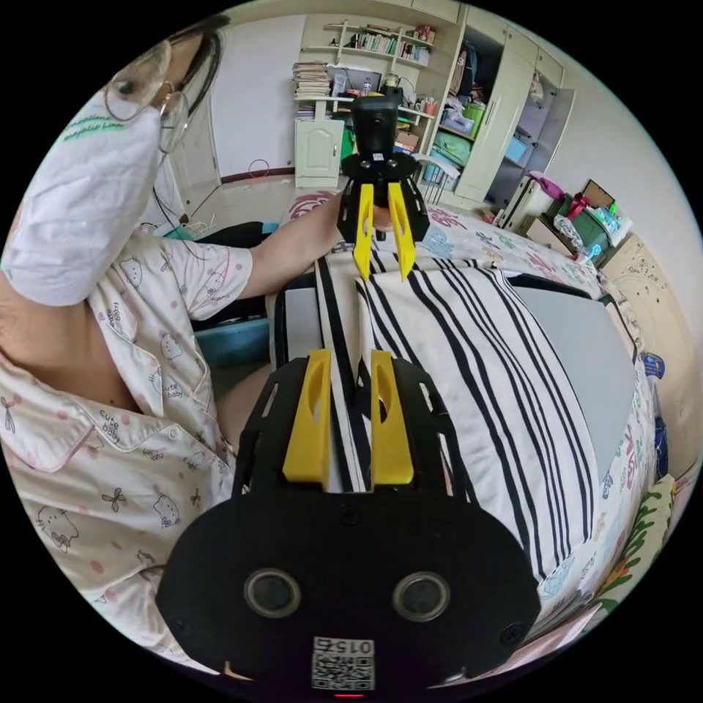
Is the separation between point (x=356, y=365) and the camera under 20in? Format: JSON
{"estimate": true}
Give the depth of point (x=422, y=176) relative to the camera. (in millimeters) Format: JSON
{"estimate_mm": 2218}
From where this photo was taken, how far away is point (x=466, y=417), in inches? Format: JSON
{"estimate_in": 9.4}
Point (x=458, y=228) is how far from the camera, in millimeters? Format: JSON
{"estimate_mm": 561}
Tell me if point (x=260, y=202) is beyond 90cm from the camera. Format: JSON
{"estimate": true}
